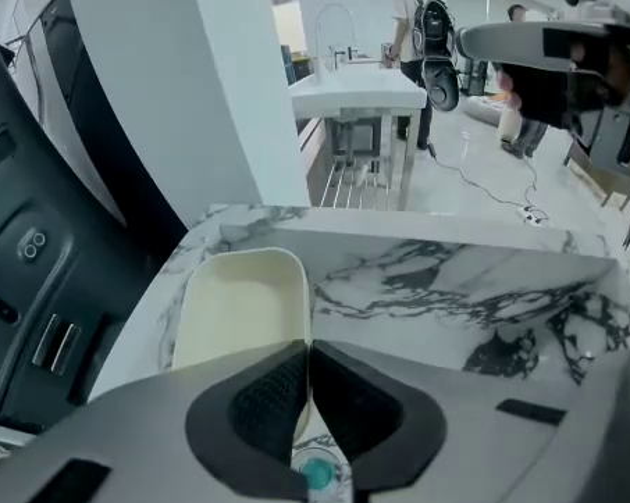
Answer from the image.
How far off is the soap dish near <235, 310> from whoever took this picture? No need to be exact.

13 centimeters

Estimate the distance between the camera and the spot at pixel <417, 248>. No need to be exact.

15 centimeters

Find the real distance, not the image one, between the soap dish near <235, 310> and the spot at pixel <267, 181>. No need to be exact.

25 centimeters

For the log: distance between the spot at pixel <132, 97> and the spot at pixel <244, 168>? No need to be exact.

21 centimeters

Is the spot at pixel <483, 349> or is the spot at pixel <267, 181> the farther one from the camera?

The spot at pixel <267, 181>

